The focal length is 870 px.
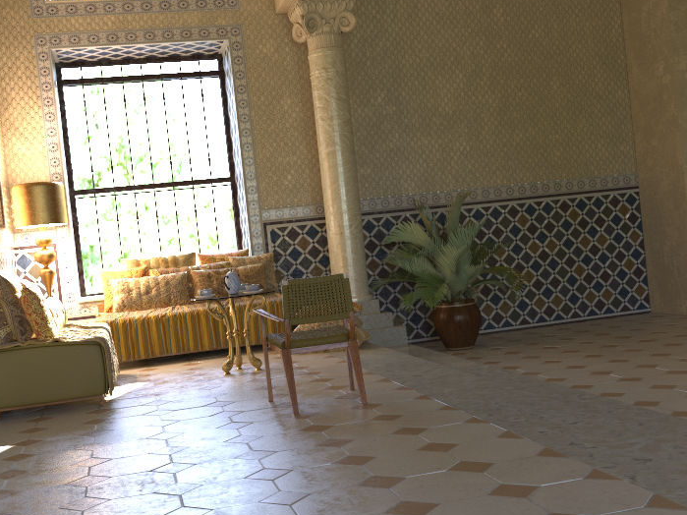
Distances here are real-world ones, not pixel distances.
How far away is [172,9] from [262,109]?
214 cm

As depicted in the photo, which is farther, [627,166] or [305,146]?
[627,166]

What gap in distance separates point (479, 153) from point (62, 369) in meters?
8.67

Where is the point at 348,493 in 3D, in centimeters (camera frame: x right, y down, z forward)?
(3, 140, 516)

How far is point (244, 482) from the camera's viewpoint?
5.65 meters

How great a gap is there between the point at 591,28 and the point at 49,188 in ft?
32.1

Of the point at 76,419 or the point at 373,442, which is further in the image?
the point at 76,419

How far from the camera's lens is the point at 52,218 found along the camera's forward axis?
12.4 m

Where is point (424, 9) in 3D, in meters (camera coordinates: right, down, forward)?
(1.38, -4.25, 15.00)

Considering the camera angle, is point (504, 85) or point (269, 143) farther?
point (504, 85)

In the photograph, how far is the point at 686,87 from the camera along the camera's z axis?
48.3 feet

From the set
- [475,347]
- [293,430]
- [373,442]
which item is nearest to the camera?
[373,442]

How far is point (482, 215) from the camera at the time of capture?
15.2 metres

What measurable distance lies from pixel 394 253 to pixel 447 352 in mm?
1792

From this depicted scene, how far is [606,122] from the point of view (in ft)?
52.0

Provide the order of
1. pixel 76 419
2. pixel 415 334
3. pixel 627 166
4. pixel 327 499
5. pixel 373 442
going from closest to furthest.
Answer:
pixel 327 499, pixel 373 442, pixel 76 419, pixel 415 334, pixel 627 166

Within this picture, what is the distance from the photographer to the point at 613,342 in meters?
12.8

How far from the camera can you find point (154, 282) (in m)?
13.1

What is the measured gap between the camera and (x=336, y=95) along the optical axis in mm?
13642

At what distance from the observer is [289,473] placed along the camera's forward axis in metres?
5.76

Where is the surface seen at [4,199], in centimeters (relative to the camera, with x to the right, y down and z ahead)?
(-501, -86, 1268)

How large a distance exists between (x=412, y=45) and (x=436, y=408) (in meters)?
8.96

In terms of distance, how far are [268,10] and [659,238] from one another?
25.7 feet
